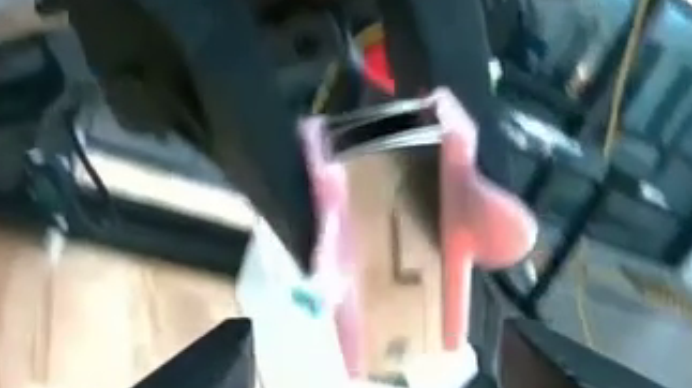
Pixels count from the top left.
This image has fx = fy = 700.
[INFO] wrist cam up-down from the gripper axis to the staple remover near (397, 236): Up 2 cm
